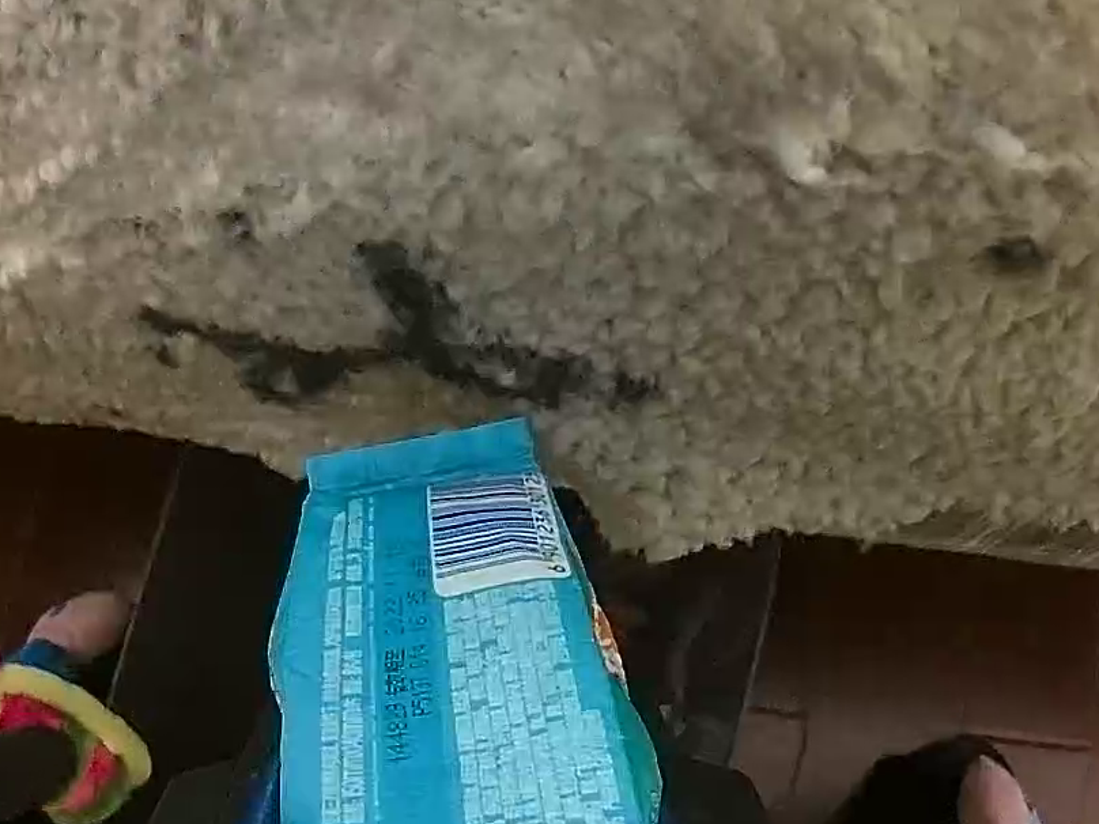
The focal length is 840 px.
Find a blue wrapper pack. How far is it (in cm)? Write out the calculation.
Pixel: (468, 783)
Edges: (280, 775), (632, 706)
Span in pixels = sqrt((632 - 280)^2 + (775 - 706)^2) = 359 px
Physical span: about 4.2 cm
Distance = focal length * physical span / span in pixels = 840 * 4.2 / 359 = 9.8 cm
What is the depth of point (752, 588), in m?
0.221
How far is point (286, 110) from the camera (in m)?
0.090
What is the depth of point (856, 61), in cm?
6.2
